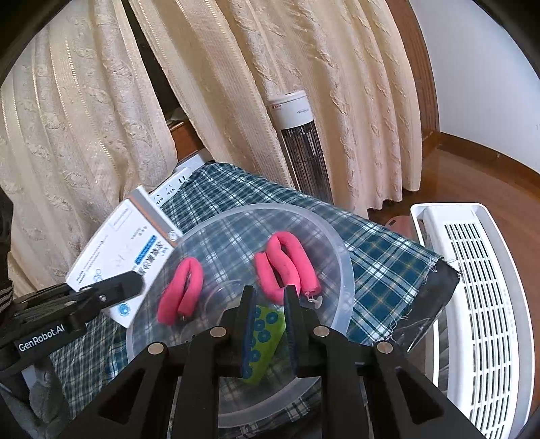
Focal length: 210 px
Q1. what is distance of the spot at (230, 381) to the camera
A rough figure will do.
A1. 0.13 m

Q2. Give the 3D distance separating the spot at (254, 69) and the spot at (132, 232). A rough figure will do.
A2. 0.61 m

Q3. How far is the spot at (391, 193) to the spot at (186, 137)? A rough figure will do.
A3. 1.16 m

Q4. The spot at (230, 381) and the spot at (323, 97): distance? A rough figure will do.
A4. 0.83 m

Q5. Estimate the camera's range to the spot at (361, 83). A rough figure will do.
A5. 0.67 m

